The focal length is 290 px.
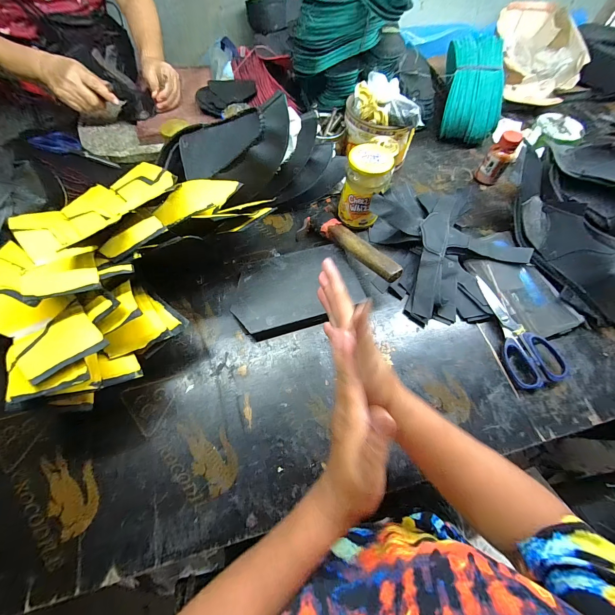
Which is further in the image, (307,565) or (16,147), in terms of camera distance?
(16,147)

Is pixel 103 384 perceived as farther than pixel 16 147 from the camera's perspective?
No

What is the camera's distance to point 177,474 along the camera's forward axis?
0.371 metres

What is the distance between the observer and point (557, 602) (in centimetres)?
19.1

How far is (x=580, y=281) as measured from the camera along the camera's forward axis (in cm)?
47.8

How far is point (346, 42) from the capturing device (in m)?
0.564

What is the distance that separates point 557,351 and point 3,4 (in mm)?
1251

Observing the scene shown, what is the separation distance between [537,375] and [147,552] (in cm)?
56.6

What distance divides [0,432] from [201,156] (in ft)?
1.625

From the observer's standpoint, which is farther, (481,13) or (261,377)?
(481,13)

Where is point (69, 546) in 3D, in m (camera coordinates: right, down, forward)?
(-0.273, 0.274, 0.333)

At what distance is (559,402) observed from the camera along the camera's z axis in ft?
1.399

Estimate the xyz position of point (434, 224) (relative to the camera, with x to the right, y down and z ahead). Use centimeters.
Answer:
(22.1, -14.4, 50.6)

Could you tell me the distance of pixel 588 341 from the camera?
47.4 centimetres

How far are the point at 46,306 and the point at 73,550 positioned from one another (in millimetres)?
303

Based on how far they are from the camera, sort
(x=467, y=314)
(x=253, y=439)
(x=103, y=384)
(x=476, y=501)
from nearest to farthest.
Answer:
(x=476, y=501) → (x=103, y=384) → (x=253, y=439) → (x=467, y=314)

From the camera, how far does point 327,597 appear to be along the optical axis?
249 mm

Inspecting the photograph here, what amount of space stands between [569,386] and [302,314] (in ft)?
1.368

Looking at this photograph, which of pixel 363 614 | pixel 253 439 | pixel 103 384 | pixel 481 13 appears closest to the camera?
pixel 363 614

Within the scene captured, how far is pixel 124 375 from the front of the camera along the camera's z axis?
36.5 cm

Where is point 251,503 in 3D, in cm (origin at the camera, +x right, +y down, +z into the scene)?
(-6.9, 24.2, 35.9)

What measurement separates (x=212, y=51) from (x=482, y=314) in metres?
1.251

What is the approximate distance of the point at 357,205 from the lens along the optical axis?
520mm
